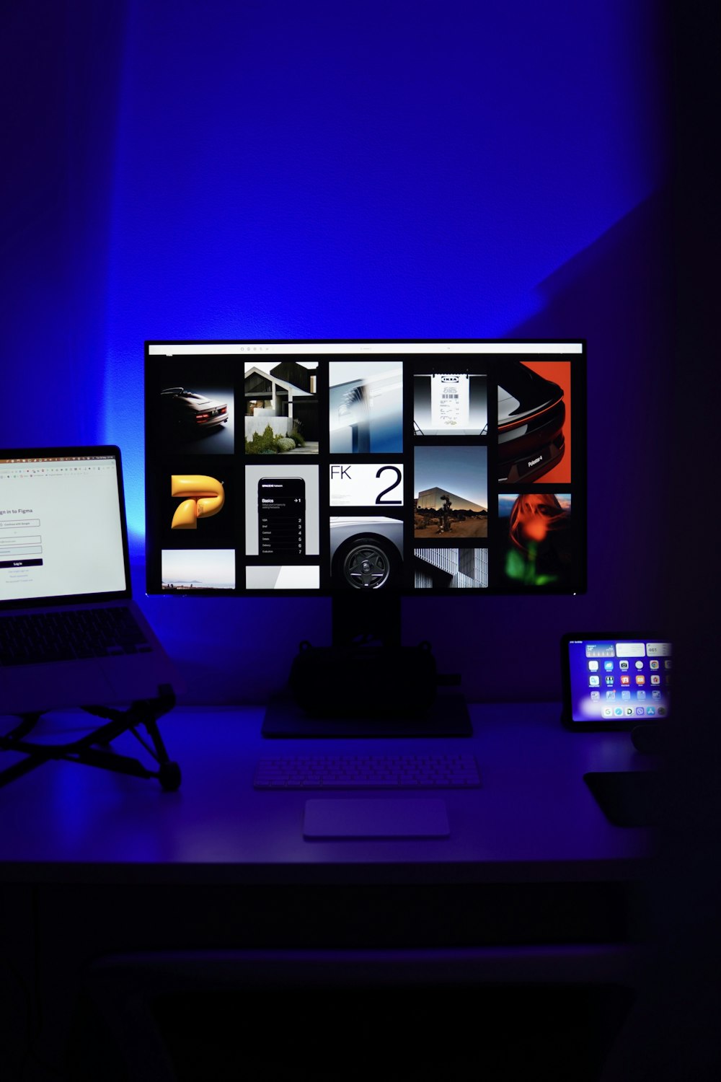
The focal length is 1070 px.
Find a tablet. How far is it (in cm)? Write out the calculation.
Pixel: (615, 679)
Edges: (562, 685), (670, 674)
Size in pixels = √((670 − 562)² + (685 − 674)²) = 109 px
Actual size ≈ 14.8 cm
Depth = focal length × actual size / size in pixels = 1070 × 14.8 / 109 = 145.3 cm
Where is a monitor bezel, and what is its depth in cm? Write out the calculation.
Pixel: (403, 354)
Edges: (147, 448), (585, 435)
Size in pixels = √((585 − 147)² + (448 − 435)²) = 438 px
Actual size ≈ 59.7 cm
Depth = focal length × actual size / size in pixels = 1070 × 59.7 / 438 = 145.8 cm
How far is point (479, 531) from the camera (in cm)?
147.8
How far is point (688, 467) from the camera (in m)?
0.650
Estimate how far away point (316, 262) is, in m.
1.567
